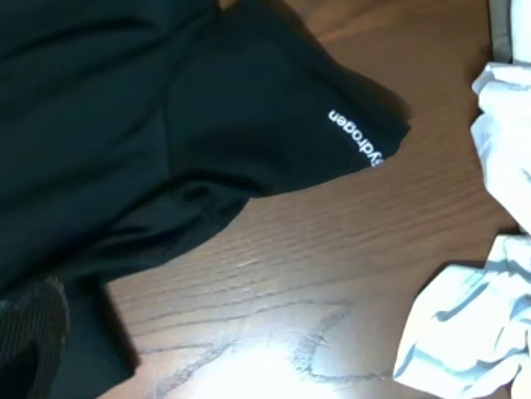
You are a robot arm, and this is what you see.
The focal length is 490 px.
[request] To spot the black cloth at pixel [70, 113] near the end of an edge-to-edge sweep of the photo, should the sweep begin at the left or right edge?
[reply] right
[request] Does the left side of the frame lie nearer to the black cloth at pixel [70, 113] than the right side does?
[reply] yes
